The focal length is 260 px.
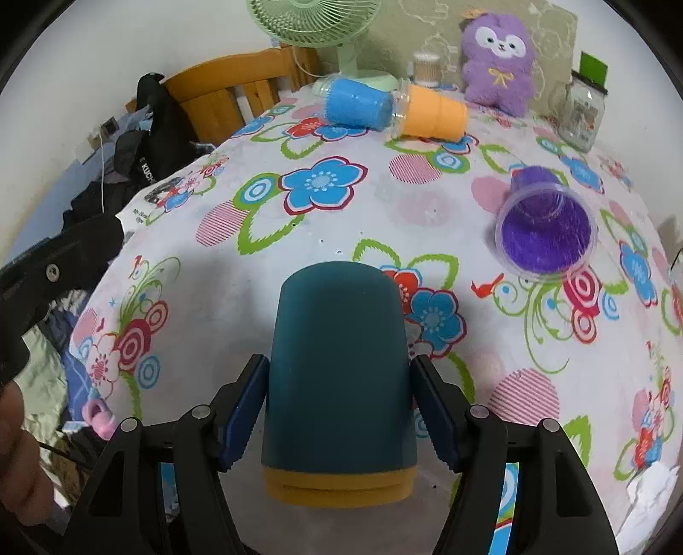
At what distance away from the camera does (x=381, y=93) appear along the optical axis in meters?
0.246

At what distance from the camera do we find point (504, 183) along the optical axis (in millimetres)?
214

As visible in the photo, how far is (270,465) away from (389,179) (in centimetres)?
23.9

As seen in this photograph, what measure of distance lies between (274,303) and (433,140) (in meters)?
0.261

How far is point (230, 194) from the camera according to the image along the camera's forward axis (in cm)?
25.7

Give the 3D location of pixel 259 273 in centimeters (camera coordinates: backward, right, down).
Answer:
(-19.4, -6.0, -1.4)

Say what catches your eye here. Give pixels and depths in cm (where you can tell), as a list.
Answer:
- purple cup [544,231]: 17.0 cm
- yellow rim band [339,489]
- floral table [384,222]: 20.3 cm

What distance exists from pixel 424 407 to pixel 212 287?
176mm

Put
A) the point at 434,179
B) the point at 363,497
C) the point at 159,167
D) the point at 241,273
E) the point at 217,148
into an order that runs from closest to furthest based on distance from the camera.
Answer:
the point at 363,497 < the point at 241,273 < the point at 434,179 < the point at 217,148 < the point at 159,167

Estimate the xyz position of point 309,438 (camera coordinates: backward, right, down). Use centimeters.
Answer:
(-8.2, -1.0, 5.2)

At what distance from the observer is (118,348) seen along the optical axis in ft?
0.580

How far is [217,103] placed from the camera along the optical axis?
60.8 cm

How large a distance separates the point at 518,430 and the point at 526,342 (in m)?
0.097

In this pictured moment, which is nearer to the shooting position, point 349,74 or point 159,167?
point 349,74

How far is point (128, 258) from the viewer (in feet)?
0.777

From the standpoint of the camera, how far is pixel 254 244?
0.210 meters

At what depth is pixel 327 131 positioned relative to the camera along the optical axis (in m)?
0.301

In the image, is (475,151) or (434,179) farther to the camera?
(475,151)
